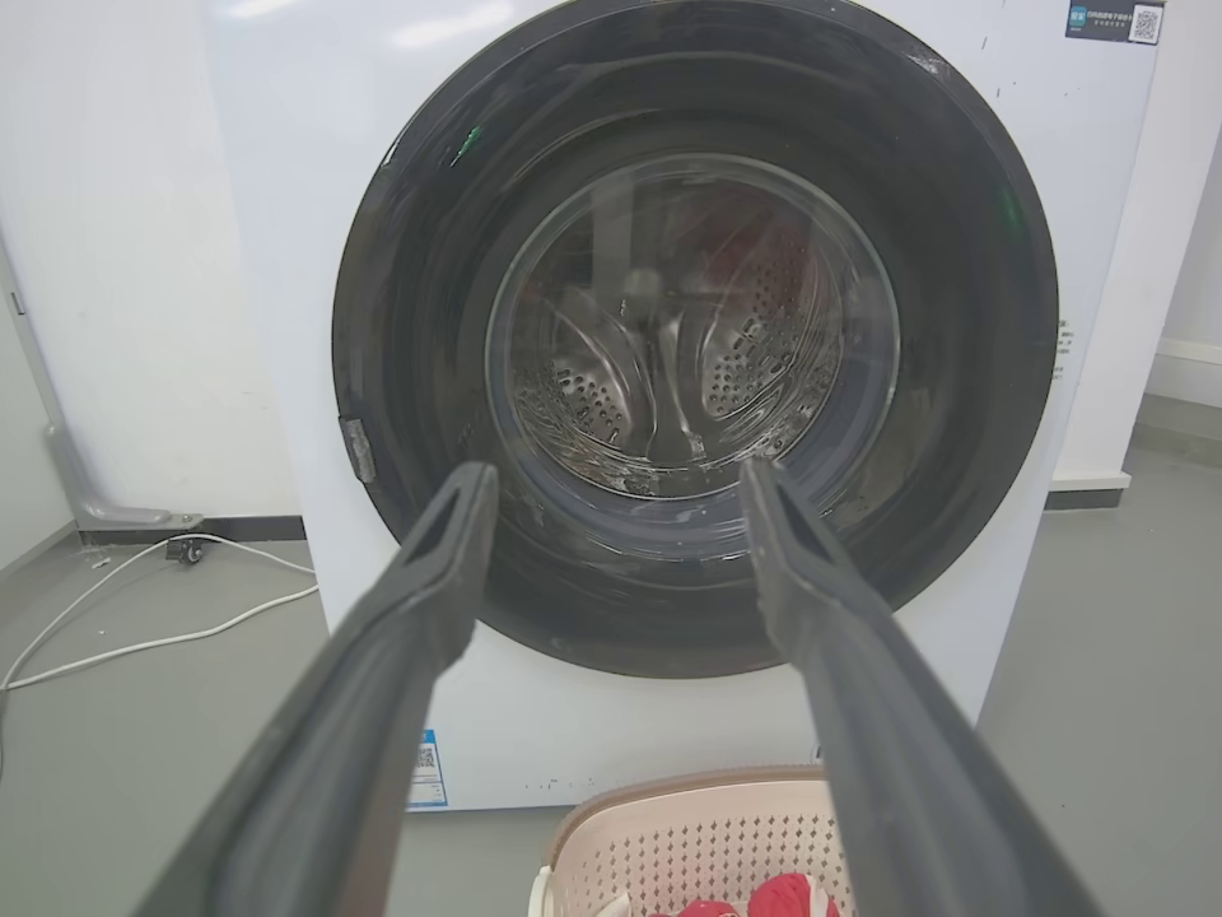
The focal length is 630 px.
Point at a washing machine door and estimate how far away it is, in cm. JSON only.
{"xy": [965, 320], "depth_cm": 42.2}
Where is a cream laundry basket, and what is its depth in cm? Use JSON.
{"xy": [699, 817], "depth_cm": 53.5}
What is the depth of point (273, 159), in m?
0.39
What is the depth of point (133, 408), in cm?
104.9
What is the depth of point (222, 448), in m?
1.09
